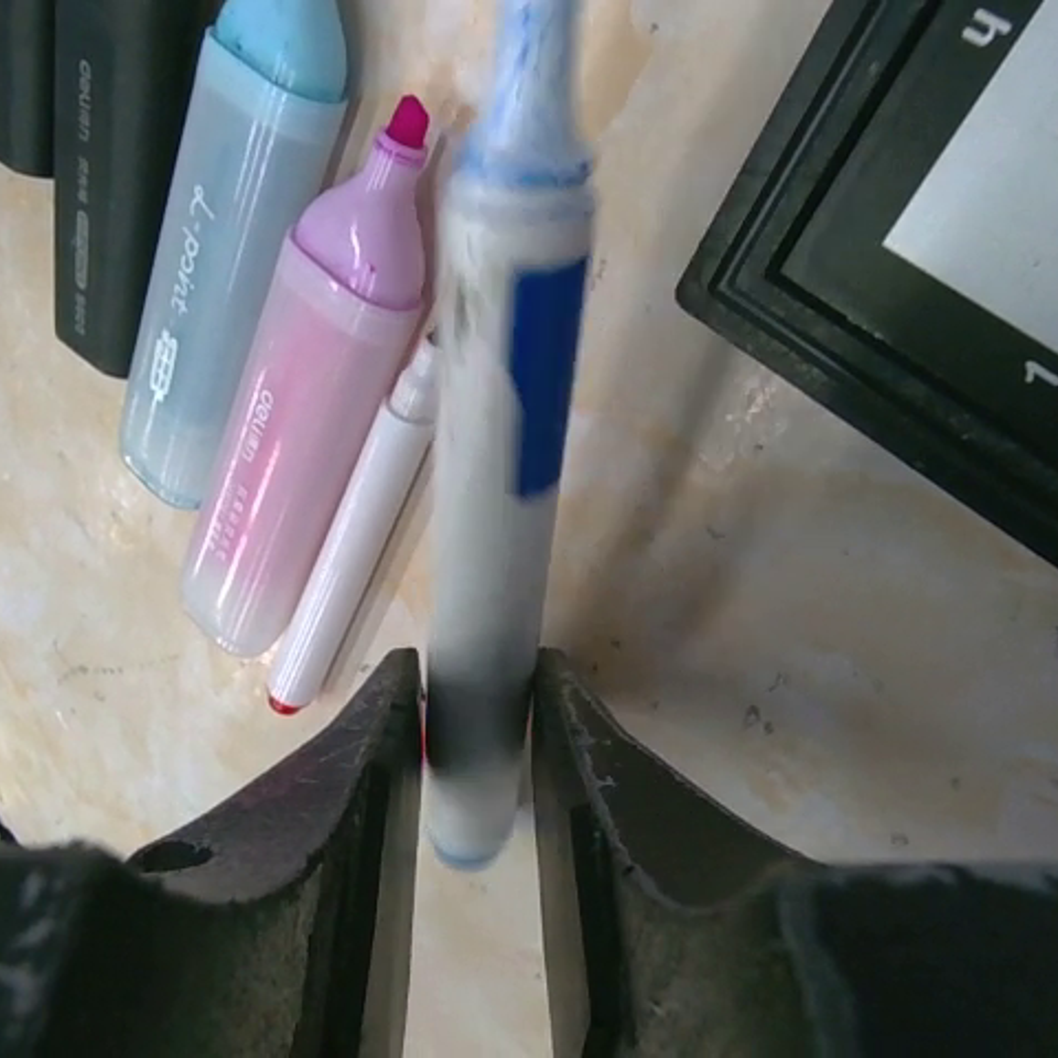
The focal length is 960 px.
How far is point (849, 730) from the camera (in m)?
0.127
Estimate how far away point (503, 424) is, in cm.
10.3
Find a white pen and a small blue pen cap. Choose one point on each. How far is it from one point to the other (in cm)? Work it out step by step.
White pen: at (397, 441), depth ≈ 14.5 cm
Small blue pen cap: at (294, 42), depth ≈ 12.8 cm
Gap across the image ≈ 5.4 cm
Depth gap = 14.5 - 12.8 = 1.7 cm
Distance = √(gap across the image² + depth gap²) = √(5.4² + 1.7²) = 5.7 cm
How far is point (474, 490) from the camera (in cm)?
10.9
